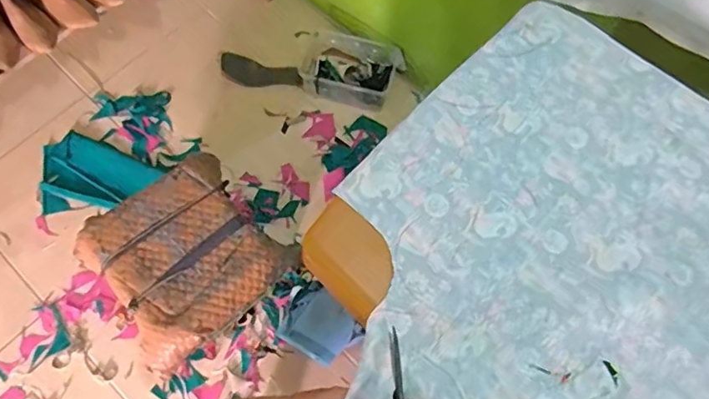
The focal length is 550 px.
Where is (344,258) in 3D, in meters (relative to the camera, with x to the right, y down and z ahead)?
(-0.025, 0.140, 1.314)

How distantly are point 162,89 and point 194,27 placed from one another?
21.1 centimetres

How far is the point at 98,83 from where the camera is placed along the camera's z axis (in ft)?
4.953

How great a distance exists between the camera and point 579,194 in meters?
0.627

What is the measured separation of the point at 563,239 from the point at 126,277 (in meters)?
0.797

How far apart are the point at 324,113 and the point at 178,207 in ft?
1.765

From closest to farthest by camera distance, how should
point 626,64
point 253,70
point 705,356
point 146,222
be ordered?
point 705,356
point 626,64
point 146,222
point 253,70

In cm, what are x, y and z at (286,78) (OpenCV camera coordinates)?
(-18.4, -32.6, 150.2)

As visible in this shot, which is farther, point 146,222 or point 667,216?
point 146,222

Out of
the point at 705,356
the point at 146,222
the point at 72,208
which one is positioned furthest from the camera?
the point at 72,208

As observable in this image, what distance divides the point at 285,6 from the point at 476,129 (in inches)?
46.16

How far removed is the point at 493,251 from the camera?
0.590 m

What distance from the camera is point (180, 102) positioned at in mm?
1491

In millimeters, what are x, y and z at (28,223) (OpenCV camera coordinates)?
(-797, 58, 1357)

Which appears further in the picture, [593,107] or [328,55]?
[328,55]

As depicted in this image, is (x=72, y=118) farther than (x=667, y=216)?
Yes

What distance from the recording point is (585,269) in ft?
1.923

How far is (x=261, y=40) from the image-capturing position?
1.588m

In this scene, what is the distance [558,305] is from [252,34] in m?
1.289

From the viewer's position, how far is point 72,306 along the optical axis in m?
1.290

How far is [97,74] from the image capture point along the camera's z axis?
4.975 feet

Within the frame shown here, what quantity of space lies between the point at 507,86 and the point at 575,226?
7.45 inches

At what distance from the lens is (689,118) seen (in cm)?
67.8
